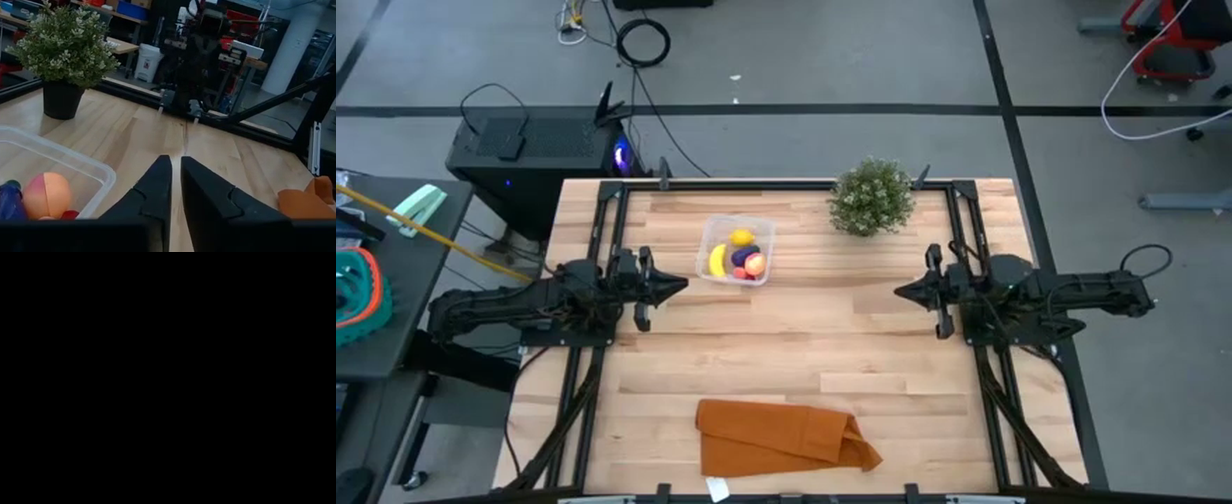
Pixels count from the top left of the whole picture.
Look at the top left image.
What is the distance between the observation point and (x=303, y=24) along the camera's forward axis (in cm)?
513.8

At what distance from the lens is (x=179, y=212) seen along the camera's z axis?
35.6 centimetres

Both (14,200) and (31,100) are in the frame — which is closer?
(14,200)

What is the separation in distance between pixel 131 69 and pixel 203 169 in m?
5.141

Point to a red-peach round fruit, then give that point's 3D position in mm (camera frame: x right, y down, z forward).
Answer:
(46,194), at (-127, 72, 259)

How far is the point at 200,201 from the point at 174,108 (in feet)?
2.309

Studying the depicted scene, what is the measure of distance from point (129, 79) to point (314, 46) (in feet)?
12.204

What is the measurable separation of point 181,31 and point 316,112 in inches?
18.72

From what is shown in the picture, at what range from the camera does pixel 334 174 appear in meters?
0.840

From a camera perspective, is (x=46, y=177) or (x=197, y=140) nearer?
(x=46, y=177)

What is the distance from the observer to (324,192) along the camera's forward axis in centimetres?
54.5

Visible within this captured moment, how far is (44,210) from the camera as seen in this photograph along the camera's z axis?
251mm

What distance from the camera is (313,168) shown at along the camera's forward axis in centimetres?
76.5

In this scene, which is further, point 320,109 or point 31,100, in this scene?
point 320,109

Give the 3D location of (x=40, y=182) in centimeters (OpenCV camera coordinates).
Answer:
(-13.7, 6.1, 26.6)

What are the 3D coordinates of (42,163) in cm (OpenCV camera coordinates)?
(-17.7, 5.4, 35.1)

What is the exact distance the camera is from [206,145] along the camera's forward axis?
0.655m

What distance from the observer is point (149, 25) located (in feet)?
17.122
